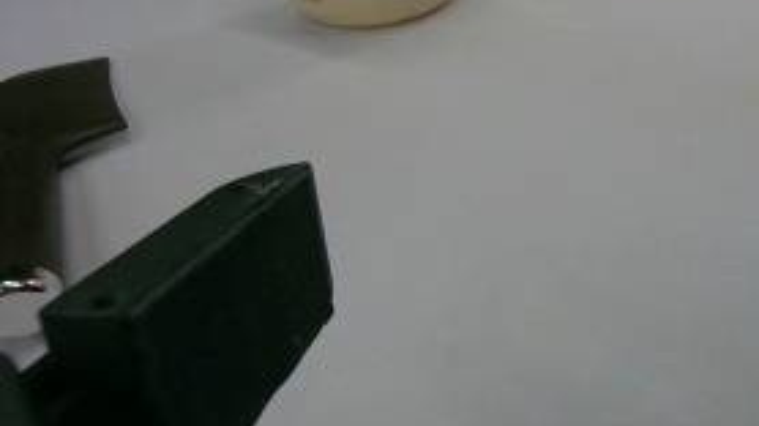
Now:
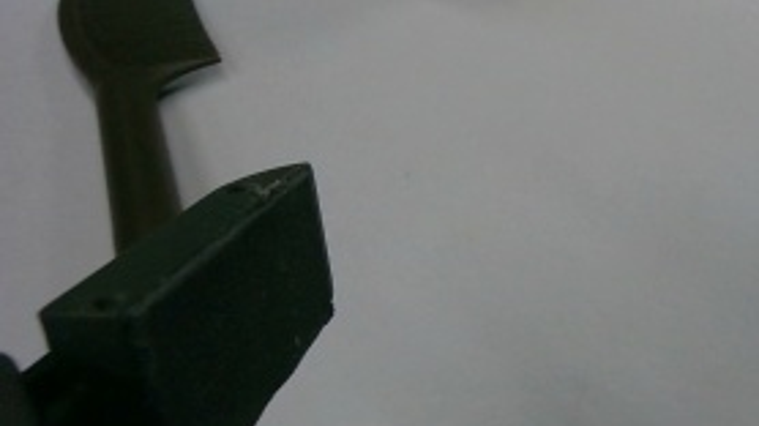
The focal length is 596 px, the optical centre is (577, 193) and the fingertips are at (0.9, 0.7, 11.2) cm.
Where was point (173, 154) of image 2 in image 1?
[66, 211]
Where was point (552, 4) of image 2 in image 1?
[453, 50]
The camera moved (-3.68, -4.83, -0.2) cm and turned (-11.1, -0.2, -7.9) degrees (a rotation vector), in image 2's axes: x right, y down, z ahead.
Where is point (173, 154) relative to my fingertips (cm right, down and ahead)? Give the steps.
Match in image 1: (66, 211)
Lens distortion: small
Without the rotation = (66, 211) rotated by (11.1, 0.2, 7.9) degrees = (68, 23)
Disparity in y = 23 - 154 = -131 px
Pixels from centre = 23 - 193 = -170 px
Depth = (focal length * move down - pixels from centre * move ahead) / disparity = (596 * (-4.83) - (-170) * (-0.2)) / (-131) = (-2878.68 - 34) / (-131) = -2912.68 / (-131) = 22.2 cm
Right of the camera ~ -15.2 cm
Down from the camera ~ -1.4 cm
Offset = (right, down, depth) - fingertips = (-15.2, -1.4, 22.2) - (0.9, 0.7, 11.2) = (-16.1, -2.1, 11.0) cm
Between the fingers? no
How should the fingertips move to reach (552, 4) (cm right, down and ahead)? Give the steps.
Match in image 1: (453, 50)
Lens distortion: small
Without the rotation = (453, 50) rotated by (11.1, 0.2, 7.9) degrees = (477, -97)
Disparity in y = -97 - 4 = -101 px
Pixels from centre = -97 - 193 = -290 px
Depth = (focal length * move down - pixels from centre * move ahead) / disparity = (596 * (-4.83) - (-290) * (-0.2)) / (-101) = (-2878.68 - 58) / (-101) = -2936.68 / (-101) = 29.1 cm
Right of the camera = (x - centre x) * depth / focal length = (552 - 577) * 29.1 / 596 = -1.2 cm
Down from the camera = (y - centre y) * depth / focal length = (4 - 193) * 29.1 / 596 = -9.2 cm
Offset = (right, down, depth) - fingertips = (-1.2, -9.2, 29.1) - (0.9, 0.7, 11.2) = (-2.1, -9.9, 17.9) cm
Between the fingers? no
